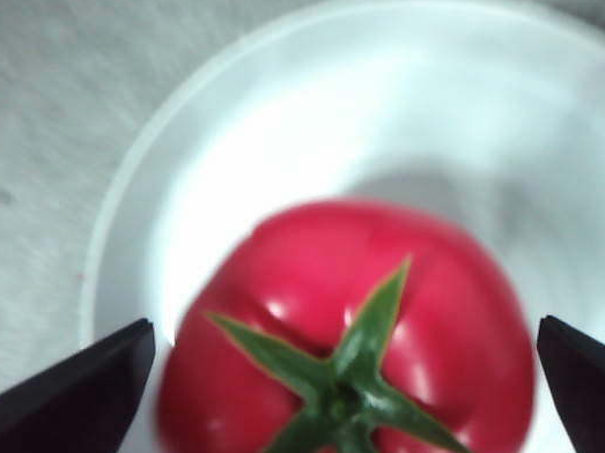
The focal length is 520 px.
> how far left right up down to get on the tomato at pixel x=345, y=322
left by 0.1 cm; up by 1.6 cm
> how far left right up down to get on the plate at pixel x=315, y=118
left by 1.0 cm; up by 4.1 cm
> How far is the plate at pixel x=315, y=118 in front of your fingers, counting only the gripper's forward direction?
5.2 cm
